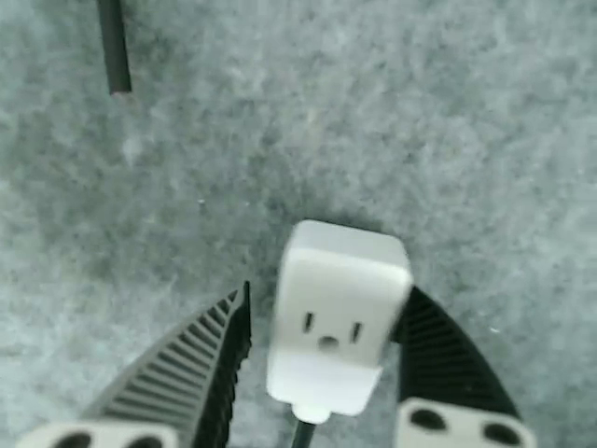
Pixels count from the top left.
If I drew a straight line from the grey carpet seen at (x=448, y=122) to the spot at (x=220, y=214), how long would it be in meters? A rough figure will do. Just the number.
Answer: 0.07
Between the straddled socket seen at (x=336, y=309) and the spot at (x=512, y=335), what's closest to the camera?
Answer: straddled socket seen at (x=336, y=309)
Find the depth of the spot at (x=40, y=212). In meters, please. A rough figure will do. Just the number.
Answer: 0.12
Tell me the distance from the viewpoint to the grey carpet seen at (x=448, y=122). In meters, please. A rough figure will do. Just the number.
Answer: 0.11
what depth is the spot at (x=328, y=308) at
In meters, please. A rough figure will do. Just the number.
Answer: 0.10
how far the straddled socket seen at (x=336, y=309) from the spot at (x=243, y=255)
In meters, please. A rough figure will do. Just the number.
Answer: 0.03
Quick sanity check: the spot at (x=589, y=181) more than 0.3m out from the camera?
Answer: No.
